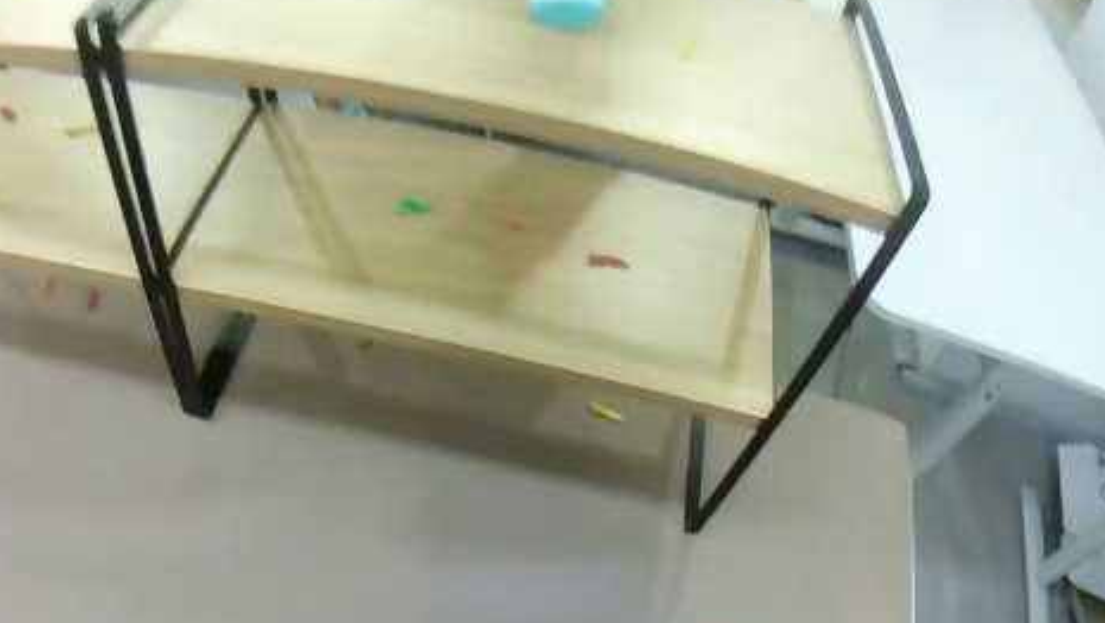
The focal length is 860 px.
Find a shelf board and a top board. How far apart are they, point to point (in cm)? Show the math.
Shelf board: at (305, 236), depth ≈ 56.1 cm
Top board: at (718, 82), depth ≈ 39.6 cm
Difference in the image plane ≈ 23.5 cm
Depth difference = 56.1 - 39.6 = 16.5 cm
Distance = √(difference in the image plane² + depth difference²) = √(23.5² + 16.5²) = 28.7 cm
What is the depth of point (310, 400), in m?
0.684
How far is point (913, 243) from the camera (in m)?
0.844
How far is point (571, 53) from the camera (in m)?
0.395
